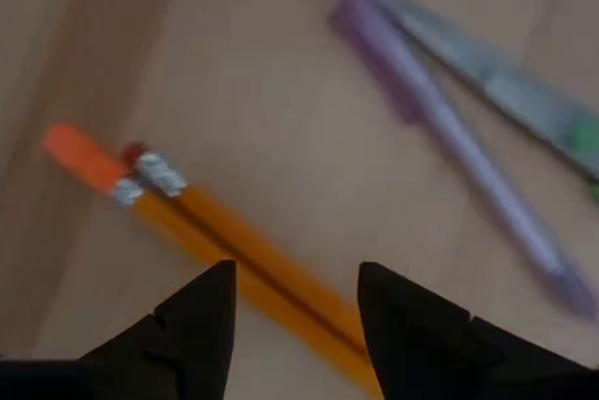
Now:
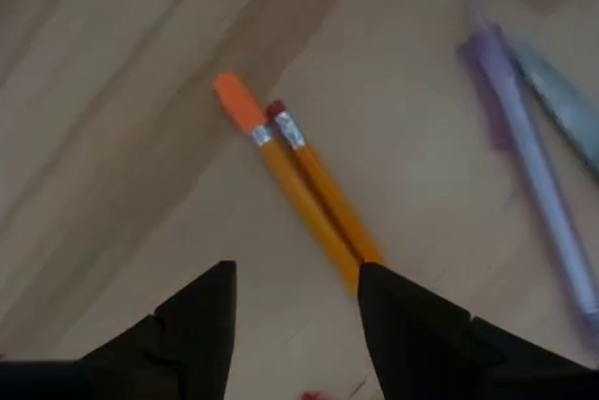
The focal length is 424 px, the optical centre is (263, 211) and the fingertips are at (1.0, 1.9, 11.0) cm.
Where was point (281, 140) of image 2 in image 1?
[154, 188]
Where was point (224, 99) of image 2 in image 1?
[65, 161]
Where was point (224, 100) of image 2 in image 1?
[65, 162]
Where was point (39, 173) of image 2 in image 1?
out of view
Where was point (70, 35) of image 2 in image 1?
out of view
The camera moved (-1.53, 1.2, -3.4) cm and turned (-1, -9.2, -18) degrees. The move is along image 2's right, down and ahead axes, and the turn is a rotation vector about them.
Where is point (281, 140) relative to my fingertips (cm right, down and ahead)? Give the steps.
Same point in image 1: (154, 188)
Lens distortion: small
With the camera's turn undone = (154, 188) rotated by (1, 9.2, 18) degrees = (236, 160)
Disparity in x = 236 - 281 = -45 px
Pixels from centre = 236 - 263 = -27 px
Depth = (focal length * move right - pixels from centre * move ahead) / disparity = (424 * (-1.53) - (-27) * (-3.4)) / (-45) = (-648.72 - 91.8) / (-45) = -740.52 / (-45) = 16.5 cm
Right of the camera = (x - centre x) * depth / focal length = (281 - 263) * 16.5 / 424 = 0.7 cm
Down from the camera = (y - centre y) * depth / focal length = (140 - 211) * 16.5 / 424 = -2.8 cm
Offset = (right, down, depth) - fingertips = (0.7, -2.8, 16.5) - (1.0, 1.9, 11.0) = (-0.3, -4.7, 5.5) cm
Between the fingers? no
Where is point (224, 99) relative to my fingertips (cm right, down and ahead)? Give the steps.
Same point in image 1: (65, 161)
Lens distortion: small
With the camera's turn undone = (65, 161) rotated by (1, 9.2, 18) degrees = (166, 111)
Disparity in x = 166 - 224 = -58 px
Pixels from centre = 166 - 263 = -97 px
Depth = (focal length * move right - pixels from centre * move ahead) / disparity = (424 * (-1.53) - (-97) * (-3.4)) / (-58) = (-648.72 - 329.8) / (-58) = -978.52 / (-58) = 16.9 cm
Right of the camera = (x - centre x) * depth / focal length = (224 - 263) * 16.9 / 424 = -1.6 cm
Down from the camera = (y - centre y) * depth / focal length = (99 - 211) * 16.9 / 424 = -4.5 cm
Offset = (right, down, depth) - fingertips = (-1.6, -4.5, 16.9) - (1.0, 1.9, 11.0) = (-2.6, -6.4, 5.9) cm
Between the fingers? no
